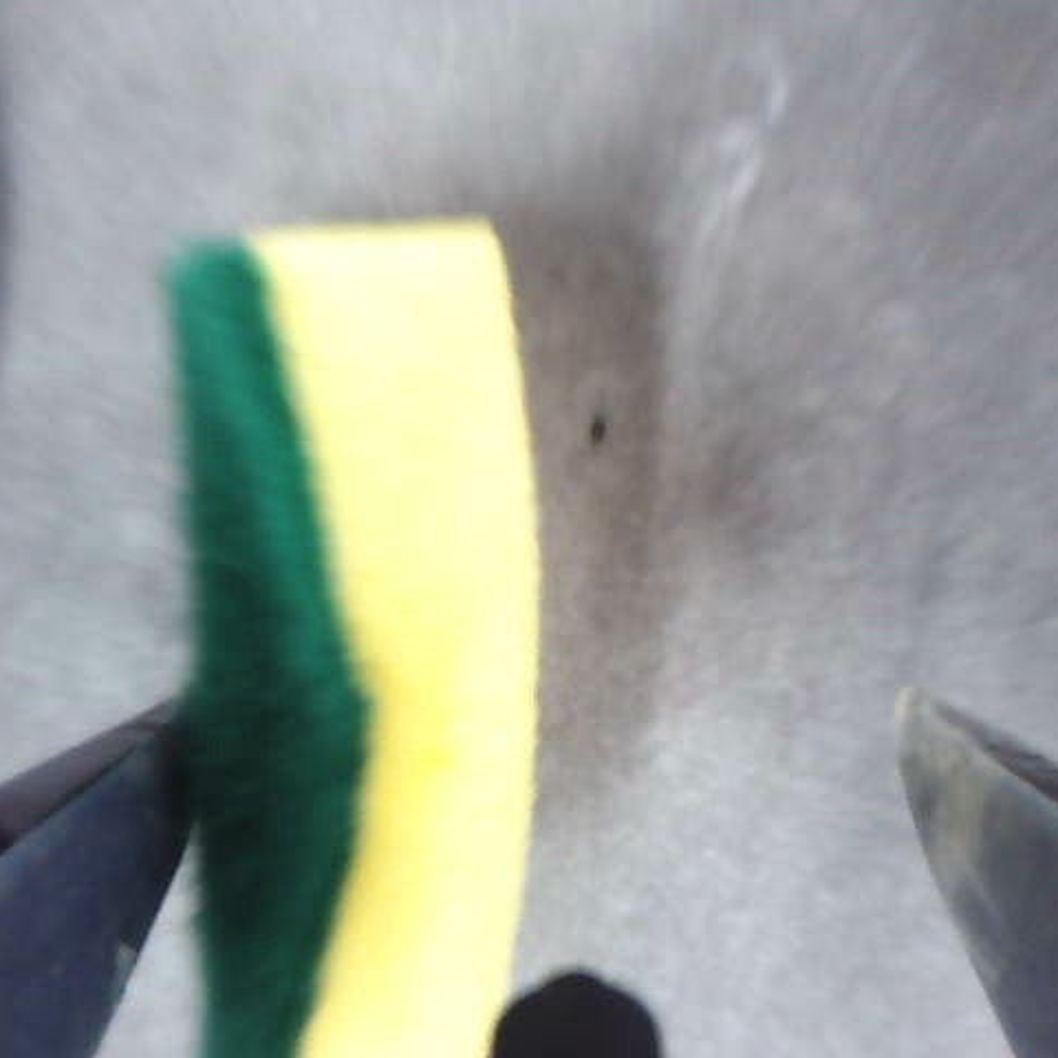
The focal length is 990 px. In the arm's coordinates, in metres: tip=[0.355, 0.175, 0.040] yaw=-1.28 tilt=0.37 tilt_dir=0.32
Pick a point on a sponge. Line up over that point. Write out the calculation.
Sponge: at (358, 710)
Where the gripper would land: (559, 689)
Offset right in the picture ≈ -0.020 m
Offset up in the picture ≈ 0.007 m, after correcting for the viewing angle (in raw pixels, the point is below the landing spot)
Picture right, in the arm's axes = (cos(yaw), sin(yaw)) = (cos(-1.28), sin(-1.28)) = (0.287, -0.958)
Picture up, in the arm's axes = (-sin(yaw), cos(yaw)) = (0.958, 0.287)
Move = offset right × picture right + offset up × picture up = -0.020 × (0.287, -0.958) + 0.007 × (0.958, 0.287) = (0.001, 0.021) m
New position = tip + move = (0.355, 0.175) + (0.001, 0.021) = (0.356, 0.196) m
Distance to move = √(0.001² + 0.021²) = 0.021 m
Lined up to begin with (within 0.02 m)? 0.021 ≥ 0.02, so no
